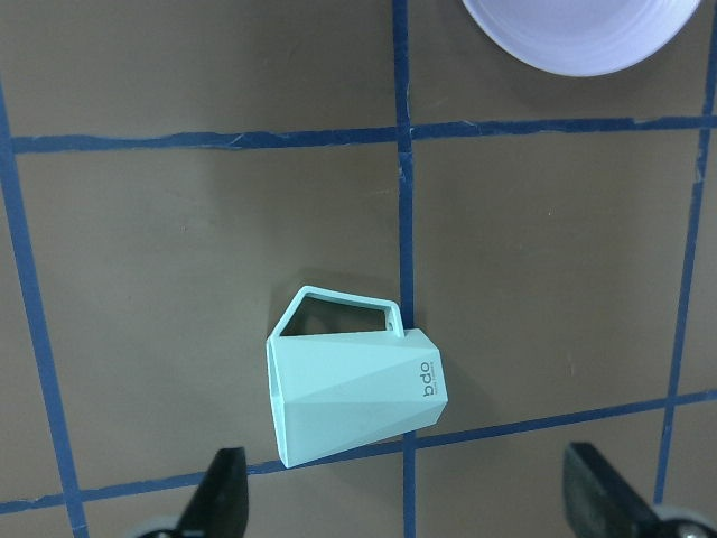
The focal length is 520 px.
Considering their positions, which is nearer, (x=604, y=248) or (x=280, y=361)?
(x=280, y=361)

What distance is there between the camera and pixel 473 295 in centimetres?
39.0

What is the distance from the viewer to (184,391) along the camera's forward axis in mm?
359

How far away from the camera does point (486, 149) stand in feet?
1.195

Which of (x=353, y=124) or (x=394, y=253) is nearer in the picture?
(x=353, y=124)

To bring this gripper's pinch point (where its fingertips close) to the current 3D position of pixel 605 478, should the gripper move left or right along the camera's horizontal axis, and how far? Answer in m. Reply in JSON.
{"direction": "right", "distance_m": 0.045}

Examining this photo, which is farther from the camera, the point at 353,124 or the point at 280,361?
the point at 353,124

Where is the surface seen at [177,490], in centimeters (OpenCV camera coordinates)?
(-13.3, 15.8, 37.5)

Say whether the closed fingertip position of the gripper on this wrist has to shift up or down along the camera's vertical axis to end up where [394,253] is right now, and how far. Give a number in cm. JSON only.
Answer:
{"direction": "up", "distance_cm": 7.0}

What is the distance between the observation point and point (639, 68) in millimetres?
374

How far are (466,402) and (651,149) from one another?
0.786 feet

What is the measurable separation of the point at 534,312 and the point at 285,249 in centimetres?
20.0

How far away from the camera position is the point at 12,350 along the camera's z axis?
1.076 feet

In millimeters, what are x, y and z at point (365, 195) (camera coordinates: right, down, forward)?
(3, -52, 354)

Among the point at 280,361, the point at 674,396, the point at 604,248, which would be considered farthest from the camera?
the point at 674,396

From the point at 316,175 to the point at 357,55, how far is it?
8.0cm

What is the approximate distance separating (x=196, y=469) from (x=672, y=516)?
1.444 feet

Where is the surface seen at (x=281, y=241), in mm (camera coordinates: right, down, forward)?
(-54, -20, 349)

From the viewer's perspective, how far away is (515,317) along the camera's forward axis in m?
0.403

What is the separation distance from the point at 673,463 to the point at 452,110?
386 millimetres

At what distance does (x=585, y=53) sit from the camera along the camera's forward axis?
1.144 ft

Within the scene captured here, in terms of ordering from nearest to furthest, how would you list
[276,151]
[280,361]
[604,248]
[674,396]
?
[280,361] < [276,151] < [604,248] < [674,396]

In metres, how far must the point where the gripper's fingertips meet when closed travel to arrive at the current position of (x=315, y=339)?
0.170

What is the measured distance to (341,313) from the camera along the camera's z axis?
370mm

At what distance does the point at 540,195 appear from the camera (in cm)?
38.2

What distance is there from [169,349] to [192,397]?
1.52 inches

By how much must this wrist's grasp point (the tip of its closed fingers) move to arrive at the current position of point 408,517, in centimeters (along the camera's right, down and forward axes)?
(2.6, 14.4, 26.5)
